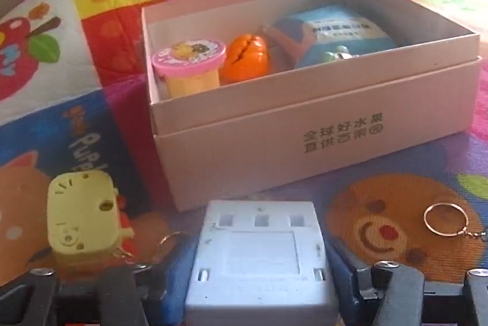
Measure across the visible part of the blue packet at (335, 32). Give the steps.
Real span ≈ 8.0 cm
Endpoints: (279, 44), (375, 25)
Span in the image = √((375 - 279)² + (44 - 25)²) = 98 px
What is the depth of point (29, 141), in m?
0.328
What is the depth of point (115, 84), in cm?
39.2
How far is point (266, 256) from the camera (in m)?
0.134
